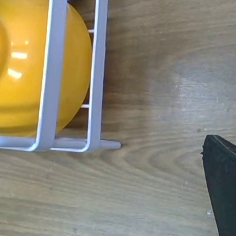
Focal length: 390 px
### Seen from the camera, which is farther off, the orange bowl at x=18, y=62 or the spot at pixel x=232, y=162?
Farther: the orange bowl at x=18, y=62

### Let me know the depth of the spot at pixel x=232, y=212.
The depth is 118 millimeters.

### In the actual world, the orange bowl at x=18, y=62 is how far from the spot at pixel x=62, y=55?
They're about 27 millimeters apart.

